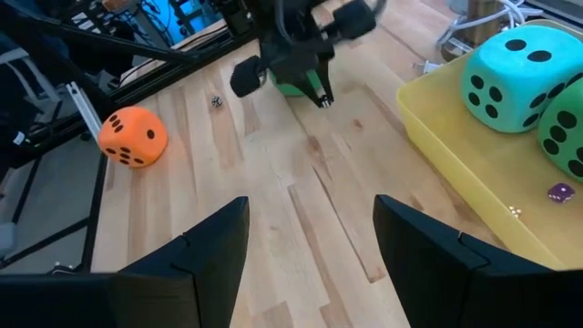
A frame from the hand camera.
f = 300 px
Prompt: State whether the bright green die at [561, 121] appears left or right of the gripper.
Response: Right.

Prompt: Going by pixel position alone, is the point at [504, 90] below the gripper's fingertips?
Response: No.

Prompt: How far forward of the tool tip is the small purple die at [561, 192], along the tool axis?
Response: 15.1 cm.

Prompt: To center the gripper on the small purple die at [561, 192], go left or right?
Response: Right.

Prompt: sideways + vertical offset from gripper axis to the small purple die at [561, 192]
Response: 24.1 cm to the right, 6.5 cm down.

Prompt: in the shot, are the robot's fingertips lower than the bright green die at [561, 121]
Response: Yes.

